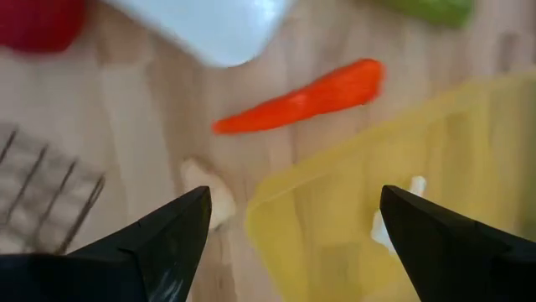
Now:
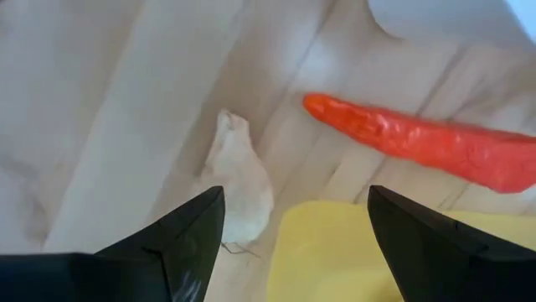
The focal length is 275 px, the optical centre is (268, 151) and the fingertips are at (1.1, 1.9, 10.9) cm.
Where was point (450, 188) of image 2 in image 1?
[354, 116]
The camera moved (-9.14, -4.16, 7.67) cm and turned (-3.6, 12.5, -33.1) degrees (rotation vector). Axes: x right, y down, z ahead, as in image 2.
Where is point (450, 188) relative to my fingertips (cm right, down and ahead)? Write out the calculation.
In image 1: (354, 116)
Lens distortion: small
Corrected for the turn = (354, 116) rotated by (3.6, -12.5, 33.1) degrees = (304, 135)
Disparity in x = 304 - 450 = -146 px
Pixels from centre = 304 - 268 = 36 px
Depth = (focal length × move right - pixels from centre × move ahead) / disparity = (275 × (-9.14) - 36 × 7.67) / (-146) = (-2513.5 - 276.12) / (-146) = -2789.62 / (-146) = 19.1 cm
Right of the camera ≈ 12.8 cm
Down from the camera ≈ 2.6 cm
Offset = (right, down, depth) - fingertips = (12.8, 2.6, 19.1) - (1.1, 1.9, 10.9) = (11.7, 0.7, 8.2) cm
Would the fingertips close on that exact spot? no
